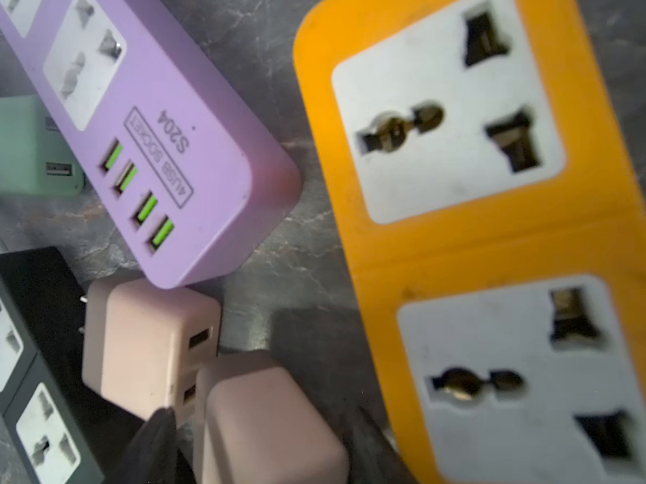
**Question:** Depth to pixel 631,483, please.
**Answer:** approximately 0.071 meters

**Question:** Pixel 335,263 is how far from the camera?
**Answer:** approximately 0.117 meters

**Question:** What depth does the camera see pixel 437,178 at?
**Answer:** approximately 0.076 meters

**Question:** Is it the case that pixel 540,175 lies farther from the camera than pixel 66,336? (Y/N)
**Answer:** N

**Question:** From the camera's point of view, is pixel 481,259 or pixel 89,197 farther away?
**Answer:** pixel 89,197

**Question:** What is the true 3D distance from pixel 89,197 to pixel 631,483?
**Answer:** approximately 0.189 meters

